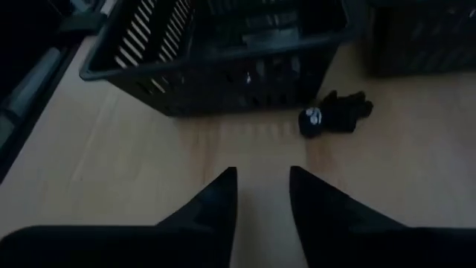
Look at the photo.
Shift the hand to face the black basket near 205,56: how much over and up or down, in centimeters? Digits only. Use signs: + is right and up.
Answer: -2.3, +5.1
Depth to the black basket near 205,56, please. Use centimeters. Digits only.
Answer: 9.1
